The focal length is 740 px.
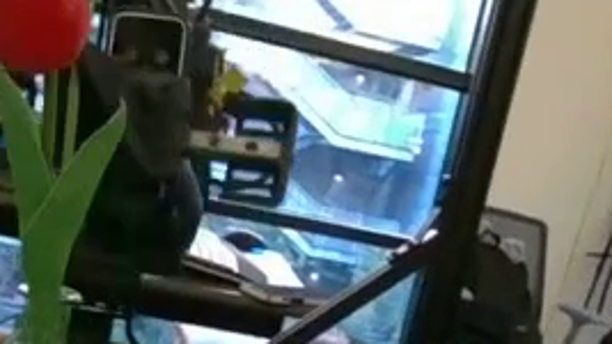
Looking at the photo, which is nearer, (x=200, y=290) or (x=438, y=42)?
(x=200, y=290)

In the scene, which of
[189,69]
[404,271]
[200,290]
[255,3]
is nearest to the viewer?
[189,69]

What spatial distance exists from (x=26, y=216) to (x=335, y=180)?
3.297 metres

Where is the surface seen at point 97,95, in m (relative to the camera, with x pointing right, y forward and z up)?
(-0.087, 0.308, 0.032)

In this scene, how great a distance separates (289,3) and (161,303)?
2.570m

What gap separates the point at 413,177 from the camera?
142.01 inches

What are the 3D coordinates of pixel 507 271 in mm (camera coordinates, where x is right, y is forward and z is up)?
(879, 3337, -445)

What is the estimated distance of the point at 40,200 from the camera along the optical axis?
0.860 feet

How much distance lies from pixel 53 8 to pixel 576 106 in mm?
3499

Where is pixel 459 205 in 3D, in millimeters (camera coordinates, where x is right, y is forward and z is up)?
(159, 799, -37)

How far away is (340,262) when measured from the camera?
3.573 meters

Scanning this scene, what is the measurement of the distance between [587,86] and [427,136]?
71.5cm

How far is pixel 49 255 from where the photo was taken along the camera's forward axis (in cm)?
27.0

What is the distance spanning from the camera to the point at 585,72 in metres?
3.480

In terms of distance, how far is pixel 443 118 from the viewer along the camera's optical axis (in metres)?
3.619

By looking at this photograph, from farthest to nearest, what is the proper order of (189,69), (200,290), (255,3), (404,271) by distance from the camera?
(255,3), (200,290), (404,271), (189,69)

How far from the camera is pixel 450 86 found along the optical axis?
142.47 inches

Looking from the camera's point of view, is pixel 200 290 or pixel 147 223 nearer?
pixel 147 223

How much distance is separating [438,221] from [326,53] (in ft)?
9.142

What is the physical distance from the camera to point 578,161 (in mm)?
3505

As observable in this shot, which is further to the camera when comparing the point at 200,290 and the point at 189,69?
the point at 200,290

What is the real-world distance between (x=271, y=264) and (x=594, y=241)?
98.68 inches

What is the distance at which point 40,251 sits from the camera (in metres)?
0.267
